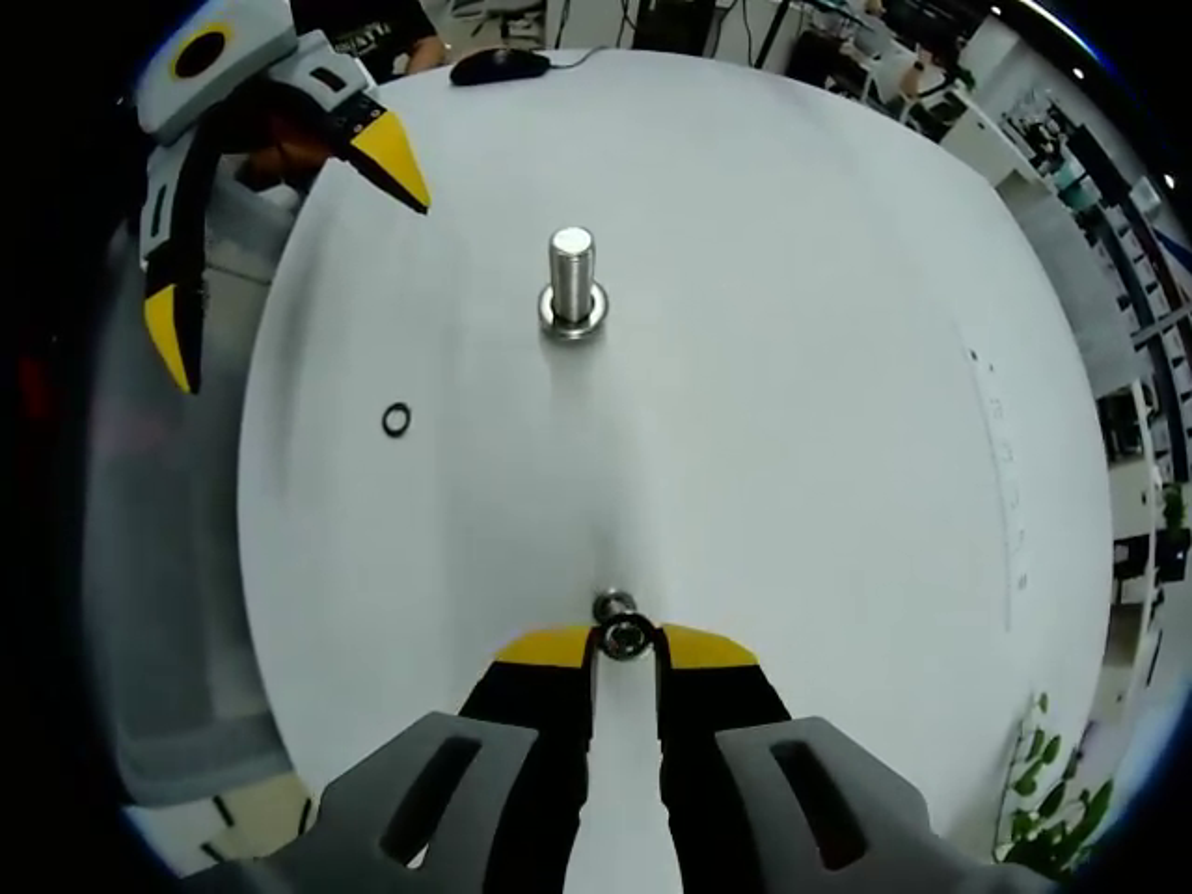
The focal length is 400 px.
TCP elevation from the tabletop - 51 millimetres.
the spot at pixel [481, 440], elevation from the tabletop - 0 millimetres.
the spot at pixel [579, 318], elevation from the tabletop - 18 millimetres.
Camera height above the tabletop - 186 millimetres.
